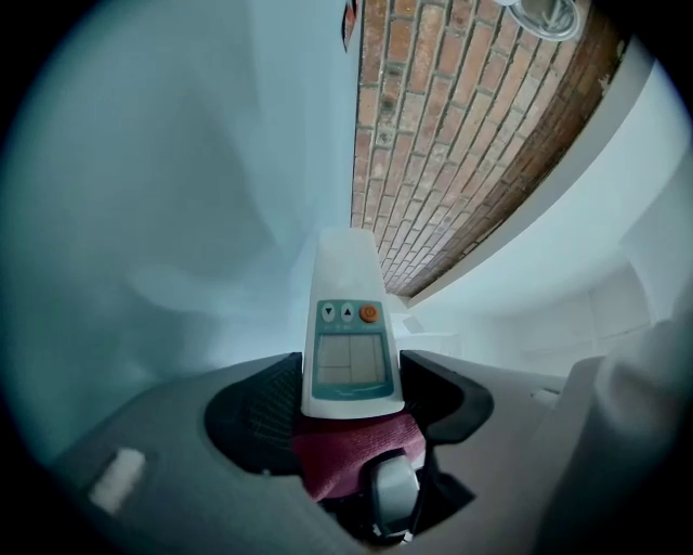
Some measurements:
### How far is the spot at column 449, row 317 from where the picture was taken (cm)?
153.6

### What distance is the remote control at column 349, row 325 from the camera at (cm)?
9.2

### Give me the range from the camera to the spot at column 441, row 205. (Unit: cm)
57.4

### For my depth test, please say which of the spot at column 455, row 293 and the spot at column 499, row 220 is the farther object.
spot at column 455, row 293

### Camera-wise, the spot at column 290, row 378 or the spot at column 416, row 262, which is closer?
spot at column 290, row 378

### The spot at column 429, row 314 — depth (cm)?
151.3

